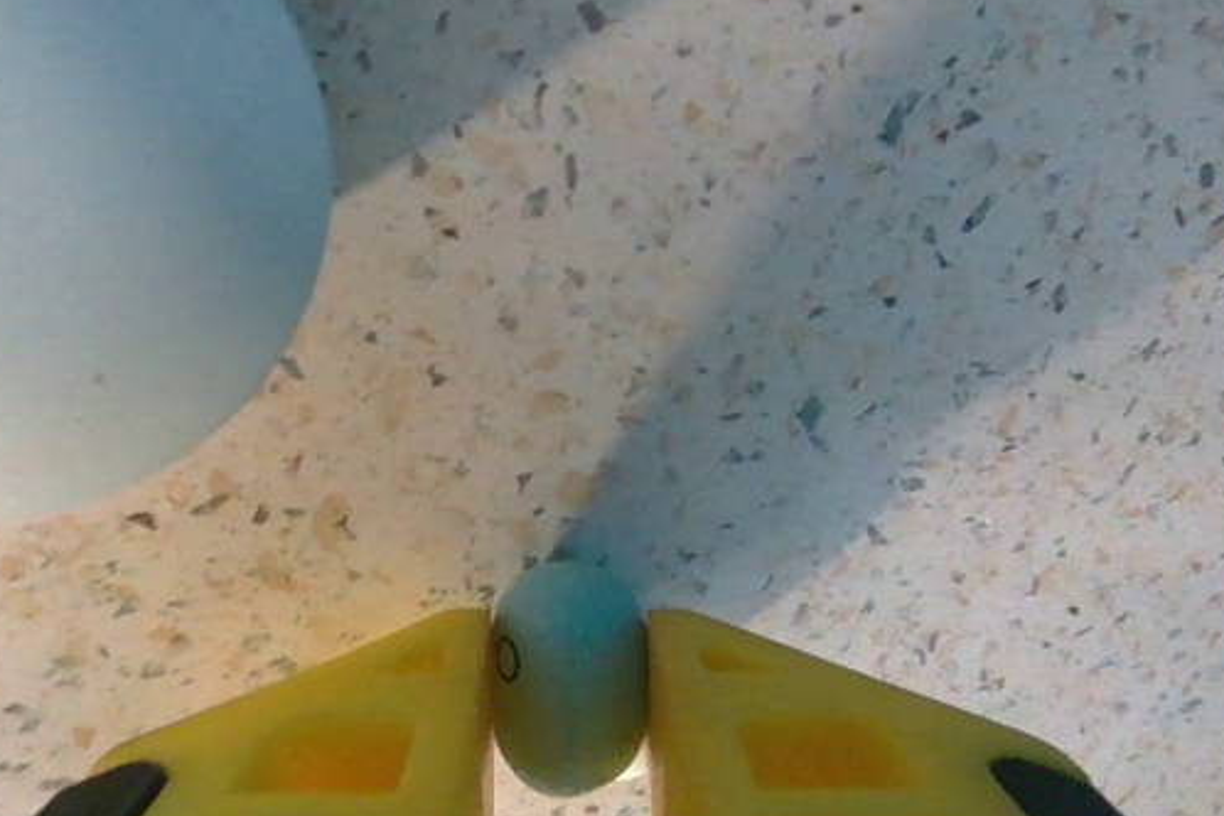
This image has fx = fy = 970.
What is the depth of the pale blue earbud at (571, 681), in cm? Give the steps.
True size ≈ 2.1 cm
Opposite edges: (571, 559), (571, 795)
Size in pixels = 795 - 559 = 236 px
Depth = focal length · true size / size in pixels = 970 · 2.1 / 236 = 8.6 cm
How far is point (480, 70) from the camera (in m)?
0.081
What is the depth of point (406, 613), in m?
0.094
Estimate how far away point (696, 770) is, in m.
0.062
